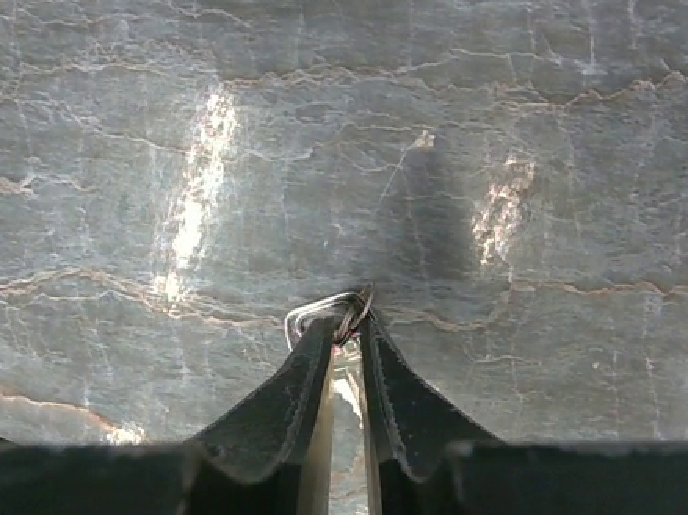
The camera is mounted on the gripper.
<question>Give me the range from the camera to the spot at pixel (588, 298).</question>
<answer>Around 152mm</answer>
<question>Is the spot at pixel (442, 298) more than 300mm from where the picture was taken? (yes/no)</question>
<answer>No</answer>
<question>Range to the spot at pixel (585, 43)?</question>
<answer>Around 137mm</answer>
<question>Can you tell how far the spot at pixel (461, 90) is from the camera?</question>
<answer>Around 142mm</answer>
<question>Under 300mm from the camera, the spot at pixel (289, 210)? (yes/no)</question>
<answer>Yes</answer>
